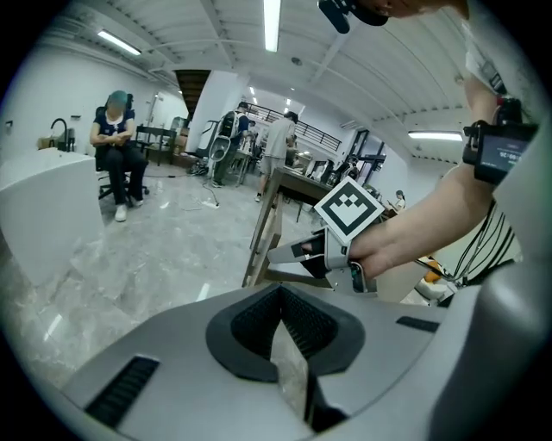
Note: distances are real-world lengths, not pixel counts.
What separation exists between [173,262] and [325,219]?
100.7cm

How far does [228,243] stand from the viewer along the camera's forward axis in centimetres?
113.0

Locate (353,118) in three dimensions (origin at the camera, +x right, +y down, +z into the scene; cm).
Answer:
(194.2, -264.1, 262.8)

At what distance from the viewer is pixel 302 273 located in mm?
791

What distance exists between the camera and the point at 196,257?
85.2 cm

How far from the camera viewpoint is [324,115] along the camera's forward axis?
18.128ft

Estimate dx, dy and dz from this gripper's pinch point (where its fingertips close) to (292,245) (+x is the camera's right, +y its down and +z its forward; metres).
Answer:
(0.014, -0.013, 0.094)

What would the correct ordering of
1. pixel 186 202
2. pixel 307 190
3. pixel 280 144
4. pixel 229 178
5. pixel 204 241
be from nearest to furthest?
pixel 307 190
pixel 204 241
pixel 186 202
pixel 280 144
pixel 229 178

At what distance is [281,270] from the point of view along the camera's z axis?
75.2cm

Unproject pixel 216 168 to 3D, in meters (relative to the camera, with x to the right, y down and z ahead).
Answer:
(-1.146, -0.951, 2.210)

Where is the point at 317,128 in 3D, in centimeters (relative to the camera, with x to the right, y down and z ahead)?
(212.3, -492.8, 610.6)

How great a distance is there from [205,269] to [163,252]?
0.345 metres

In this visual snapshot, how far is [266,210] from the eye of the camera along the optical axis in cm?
60.6

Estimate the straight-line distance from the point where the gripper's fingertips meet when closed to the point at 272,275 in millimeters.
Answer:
724

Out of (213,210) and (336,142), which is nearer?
(213,210)

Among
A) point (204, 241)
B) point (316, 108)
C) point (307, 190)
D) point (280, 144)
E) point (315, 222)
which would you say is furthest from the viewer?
point (316, 108)

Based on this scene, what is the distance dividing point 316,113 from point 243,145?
17.562ft

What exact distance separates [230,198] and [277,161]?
39.85 inches

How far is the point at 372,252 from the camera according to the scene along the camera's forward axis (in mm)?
154

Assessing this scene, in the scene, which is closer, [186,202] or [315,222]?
[186,202]

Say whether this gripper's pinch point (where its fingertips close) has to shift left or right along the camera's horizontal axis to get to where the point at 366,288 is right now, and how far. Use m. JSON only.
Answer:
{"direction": "right", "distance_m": 0.116}

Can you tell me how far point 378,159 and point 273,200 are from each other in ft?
21.646

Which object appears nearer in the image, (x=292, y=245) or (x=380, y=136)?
(x=292, y=245)

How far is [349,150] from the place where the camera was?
6.154 metres

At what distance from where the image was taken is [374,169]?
5.012 m

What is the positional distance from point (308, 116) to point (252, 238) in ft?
23.833

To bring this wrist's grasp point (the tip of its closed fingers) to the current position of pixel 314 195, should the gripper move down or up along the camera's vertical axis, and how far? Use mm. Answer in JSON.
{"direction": "up", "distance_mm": 162}
